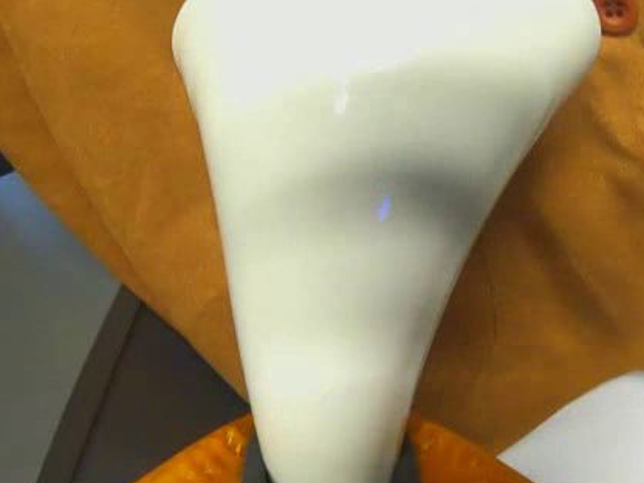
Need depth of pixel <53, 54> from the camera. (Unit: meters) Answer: 0.146 meters
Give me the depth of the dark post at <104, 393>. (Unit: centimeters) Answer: 19.3 centimeters
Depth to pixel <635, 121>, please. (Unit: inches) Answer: 5.5 inches
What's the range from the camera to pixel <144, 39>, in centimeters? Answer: 14.5 centimeters
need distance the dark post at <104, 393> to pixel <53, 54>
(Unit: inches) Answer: 6.1 inches
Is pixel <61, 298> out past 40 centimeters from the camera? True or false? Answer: false
